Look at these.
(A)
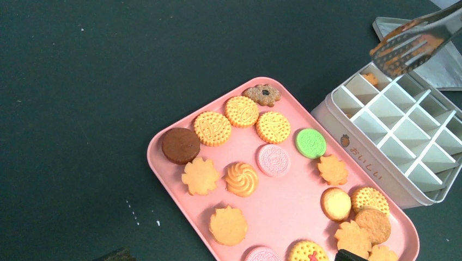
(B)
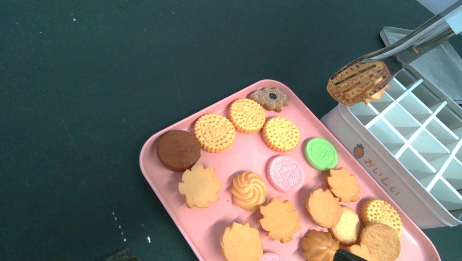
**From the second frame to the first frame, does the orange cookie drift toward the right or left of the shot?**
left

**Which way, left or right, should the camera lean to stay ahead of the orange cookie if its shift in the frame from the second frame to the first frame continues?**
left

